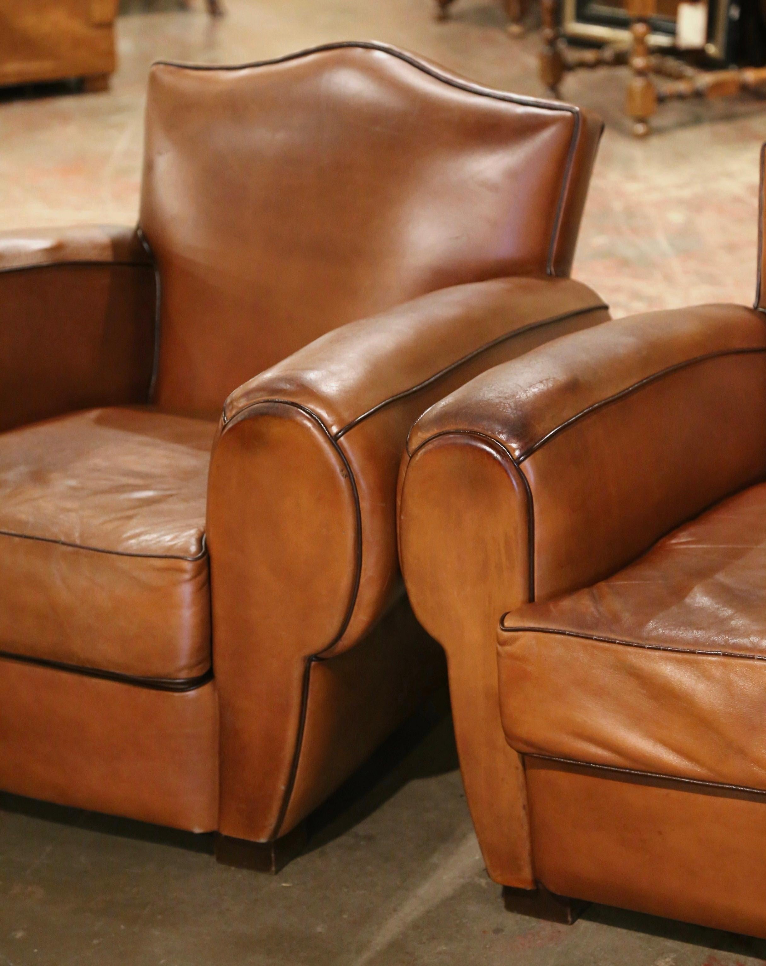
What is the real-world size of the armchair seat back cushion at (x=337, y=202) at its longest?
A) 0.59 m B) 2.74 m C) 5.89 m D) 1.28 m
A
camera to the wooden chair foot at (x=261, y=851) distance pls
A) 2.28 m B) 1.63 m C) 1.16 m
A
So how far away from us is the armchair seat back cushion at (x=337, y=202) in this picture?
A) 2.57 m B) 4.40 m
A
